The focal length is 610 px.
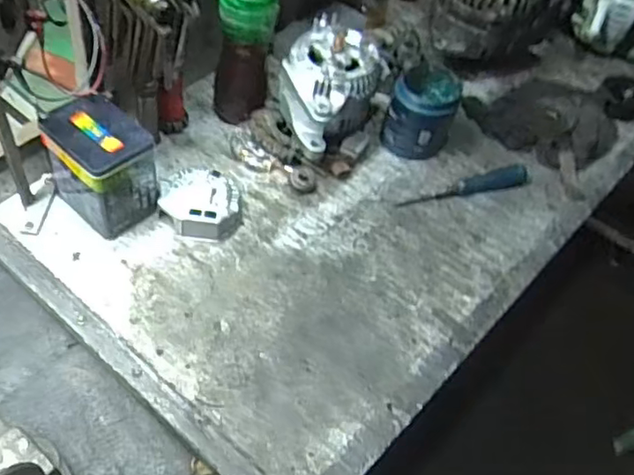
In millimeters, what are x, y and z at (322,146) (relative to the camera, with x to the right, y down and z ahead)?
(3, -121, 863)

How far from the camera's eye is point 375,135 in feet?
3.224

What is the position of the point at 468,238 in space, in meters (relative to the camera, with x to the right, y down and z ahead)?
(0.201, 0.005, 0.883)

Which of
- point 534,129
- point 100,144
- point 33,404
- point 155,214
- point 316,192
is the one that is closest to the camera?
point 33,404

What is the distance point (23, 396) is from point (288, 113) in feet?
1.735

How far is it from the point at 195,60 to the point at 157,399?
1.819ft

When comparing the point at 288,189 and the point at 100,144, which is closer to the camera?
the point at 100,144

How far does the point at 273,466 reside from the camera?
627 millimetres

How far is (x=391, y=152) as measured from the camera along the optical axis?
3.188ft

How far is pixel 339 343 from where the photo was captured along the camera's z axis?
2.419 ft

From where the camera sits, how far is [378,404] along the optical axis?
699mm

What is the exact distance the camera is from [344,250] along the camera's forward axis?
83.0 cm

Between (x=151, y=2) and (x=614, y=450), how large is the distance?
1773mm

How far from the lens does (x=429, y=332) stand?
772 mm

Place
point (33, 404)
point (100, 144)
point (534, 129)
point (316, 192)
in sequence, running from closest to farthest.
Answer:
point (33, 404)
point (100, 144)
point (316, 192)
point (534, 129)

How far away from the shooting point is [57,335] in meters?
0.714

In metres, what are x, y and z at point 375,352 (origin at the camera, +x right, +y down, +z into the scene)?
(0.067, 0.139, 0.737)

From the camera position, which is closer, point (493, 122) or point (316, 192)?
point (316, 192)

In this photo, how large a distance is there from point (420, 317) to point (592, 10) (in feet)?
2.149

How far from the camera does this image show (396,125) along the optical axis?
3.038 ft

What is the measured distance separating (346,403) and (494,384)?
1.054m

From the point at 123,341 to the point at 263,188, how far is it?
1.008ft
